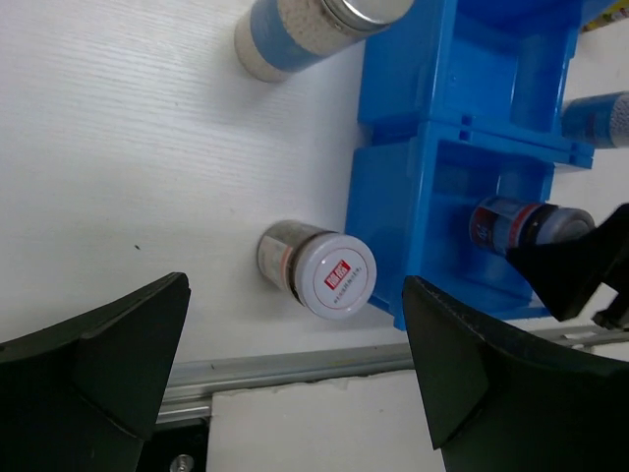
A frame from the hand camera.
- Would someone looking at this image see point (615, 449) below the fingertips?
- yes
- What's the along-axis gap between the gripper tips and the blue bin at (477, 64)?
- 33.1 cm
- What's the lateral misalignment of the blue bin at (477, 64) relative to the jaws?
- 18.8 cm to the right
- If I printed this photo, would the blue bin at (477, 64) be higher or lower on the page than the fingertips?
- higher
